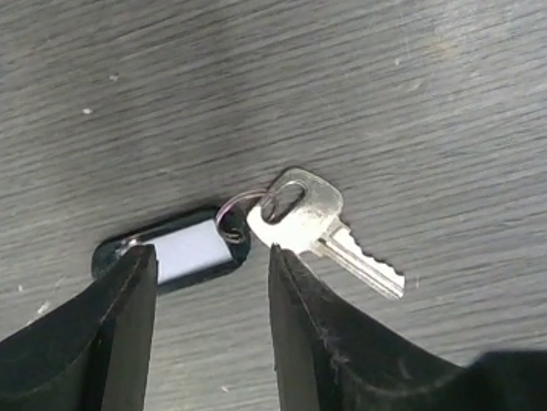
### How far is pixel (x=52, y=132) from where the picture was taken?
It's 154 mm away.

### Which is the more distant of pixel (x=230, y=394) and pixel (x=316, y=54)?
The farther one is pixel (x=230, y=394).

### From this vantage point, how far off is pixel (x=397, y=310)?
185 mm or so.

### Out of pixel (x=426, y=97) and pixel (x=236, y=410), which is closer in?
Pixel (x=426, y=97) is closer to the camera.

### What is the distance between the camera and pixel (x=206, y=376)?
It's roughly 196 mm from the lens.

